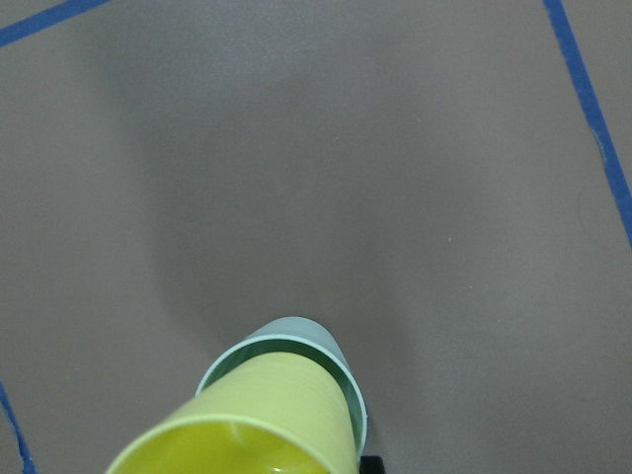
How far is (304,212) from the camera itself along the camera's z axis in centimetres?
28.2

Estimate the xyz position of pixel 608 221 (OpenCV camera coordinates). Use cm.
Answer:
(17.8, -0.8, 27.6)

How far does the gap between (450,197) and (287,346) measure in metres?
0.140

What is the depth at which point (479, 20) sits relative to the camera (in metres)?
0.273

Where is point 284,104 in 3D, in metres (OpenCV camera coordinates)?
(-0.019, -0.080, 0.279)

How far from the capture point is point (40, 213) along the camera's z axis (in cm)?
28.6

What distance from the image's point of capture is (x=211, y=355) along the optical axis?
0.941 ft

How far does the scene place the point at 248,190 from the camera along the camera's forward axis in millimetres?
282

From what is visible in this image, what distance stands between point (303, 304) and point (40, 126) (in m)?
0.198

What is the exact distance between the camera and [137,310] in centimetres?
28.7

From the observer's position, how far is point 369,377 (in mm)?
285

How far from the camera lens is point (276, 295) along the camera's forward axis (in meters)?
0.284

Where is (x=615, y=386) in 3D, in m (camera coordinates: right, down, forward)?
(0.186, 0.094, 0.282)

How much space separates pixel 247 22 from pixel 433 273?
19.1cm

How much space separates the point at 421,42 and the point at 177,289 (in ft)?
0.699

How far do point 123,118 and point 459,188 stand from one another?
0.211 meters

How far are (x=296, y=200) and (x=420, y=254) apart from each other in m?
0.083

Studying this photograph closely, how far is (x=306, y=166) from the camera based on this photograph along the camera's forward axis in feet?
0.920
